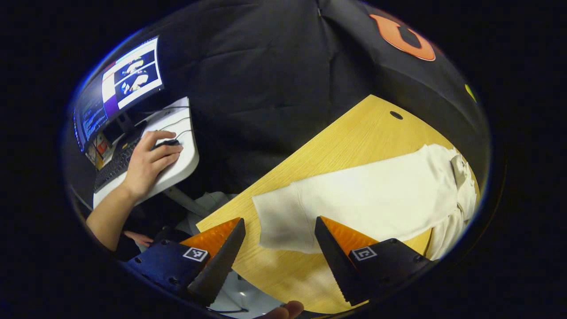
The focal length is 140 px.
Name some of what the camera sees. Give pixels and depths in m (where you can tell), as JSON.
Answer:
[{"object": "white side desk", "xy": [187, 155], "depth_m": 0.222}, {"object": "lit monitor", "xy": [120, 88]}, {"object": "dark keyboard", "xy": [117, 161]}]

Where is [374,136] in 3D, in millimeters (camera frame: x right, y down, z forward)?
(201, -66, 259)

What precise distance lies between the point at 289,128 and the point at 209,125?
0.432 meters

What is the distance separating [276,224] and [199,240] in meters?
0.093

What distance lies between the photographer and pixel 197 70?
413mm

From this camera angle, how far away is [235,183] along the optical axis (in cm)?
102.2

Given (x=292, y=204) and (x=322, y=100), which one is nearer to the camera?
(x=292, y=204)

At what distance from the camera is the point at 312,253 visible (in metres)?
0.126

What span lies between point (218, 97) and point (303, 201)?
0.641 meters

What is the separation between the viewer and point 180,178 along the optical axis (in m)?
0.209

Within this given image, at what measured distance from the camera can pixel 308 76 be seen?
0.536m

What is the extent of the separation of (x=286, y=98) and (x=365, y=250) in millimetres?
697

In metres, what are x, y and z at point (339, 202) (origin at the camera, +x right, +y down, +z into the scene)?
(0.074, 0.058, 0.166)

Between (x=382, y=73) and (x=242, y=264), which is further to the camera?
(x=382, y=73)

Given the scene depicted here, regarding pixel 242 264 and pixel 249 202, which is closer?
pixel 242 264

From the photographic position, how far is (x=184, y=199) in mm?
576

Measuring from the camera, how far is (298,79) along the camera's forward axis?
546 mm

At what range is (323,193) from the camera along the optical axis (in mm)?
175
